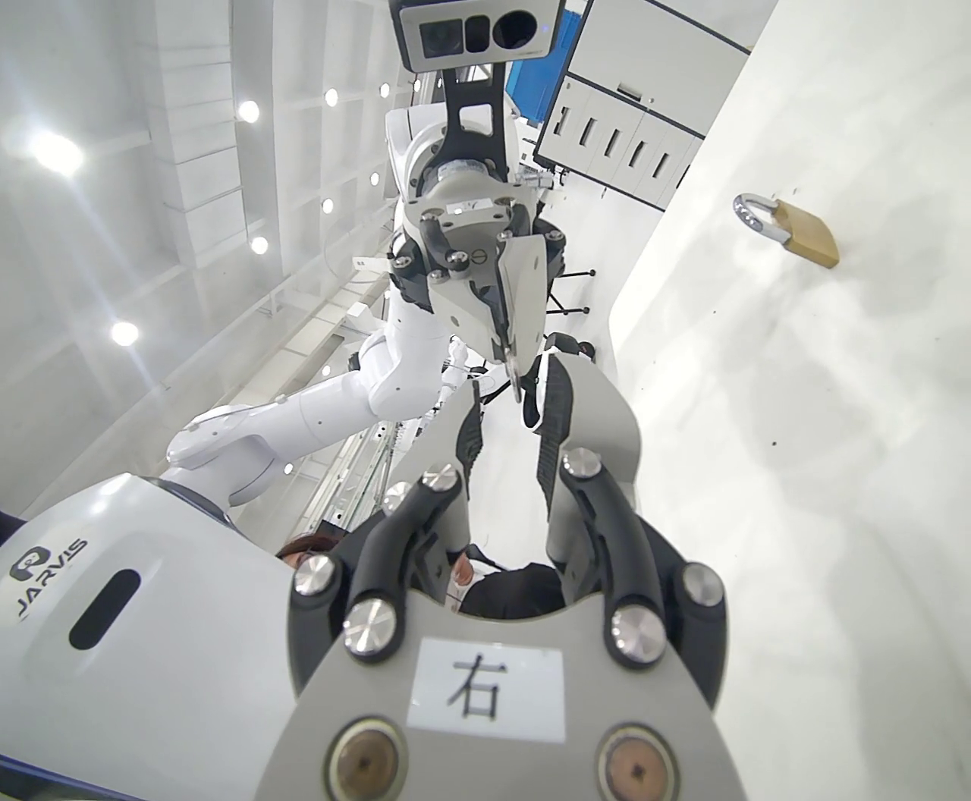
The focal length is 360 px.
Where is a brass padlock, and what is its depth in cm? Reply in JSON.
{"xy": [792, 234], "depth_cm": 19.9}
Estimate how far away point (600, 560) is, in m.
0.068
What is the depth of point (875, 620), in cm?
13.1
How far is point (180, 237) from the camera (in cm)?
340.7
